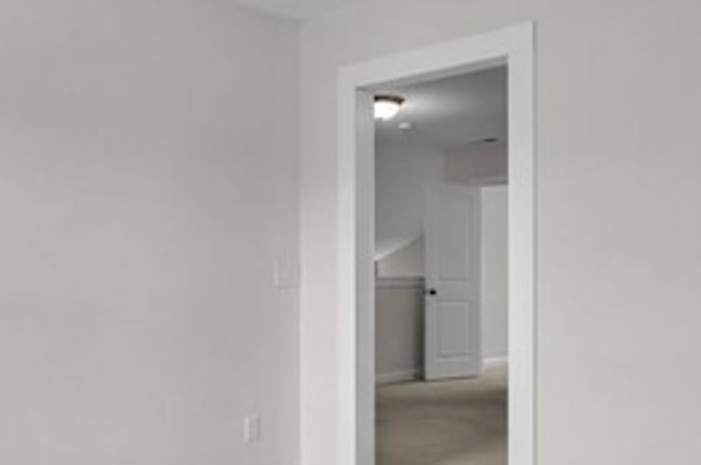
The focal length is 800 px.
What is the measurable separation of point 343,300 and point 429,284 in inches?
174

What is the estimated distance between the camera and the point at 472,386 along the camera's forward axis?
7723 mm

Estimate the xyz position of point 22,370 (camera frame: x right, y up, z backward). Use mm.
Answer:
(-1263, -531, -2965)

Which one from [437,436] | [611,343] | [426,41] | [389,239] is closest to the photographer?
[611,343]

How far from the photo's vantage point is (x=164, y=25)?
11.6ft

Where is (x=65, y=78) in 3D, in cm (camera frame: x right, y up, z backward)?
(-115, 62, -317)

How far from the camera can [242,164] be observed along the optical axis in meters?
3.84

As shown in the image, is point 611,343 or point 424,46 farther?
point 424,46

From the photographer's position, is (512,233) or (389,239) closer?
(512,233)

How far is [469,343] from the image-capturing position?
338 inches

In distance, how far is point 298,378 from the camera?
4065 mm

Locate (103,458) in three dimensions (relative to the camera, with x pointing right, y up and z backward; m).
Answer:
(-1.03, -0.94, -3.21)

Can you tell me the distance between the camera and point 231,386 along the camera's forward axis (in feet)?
12.3

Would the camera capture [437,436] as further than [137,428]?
Yes

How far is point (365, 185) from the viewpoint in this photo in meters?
3.92

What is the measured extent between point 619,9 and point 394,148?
5102mm

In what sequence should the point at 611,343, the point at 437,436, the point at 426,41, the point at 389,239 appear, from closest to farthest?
the point at 611,343 < the point at 426,41 < the point at 437,436 < the point at 389,239

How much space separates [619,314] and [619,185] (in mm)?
471

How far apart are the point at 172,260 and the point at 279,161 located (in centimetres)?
82

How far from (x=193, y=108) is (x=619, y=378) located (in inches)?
83.9

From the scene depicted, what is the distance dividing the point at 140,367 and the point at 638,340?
1.99m

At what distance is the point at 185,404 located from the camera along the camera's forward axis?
3.54m

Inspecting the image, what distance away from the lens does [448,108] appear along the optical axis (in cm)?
659
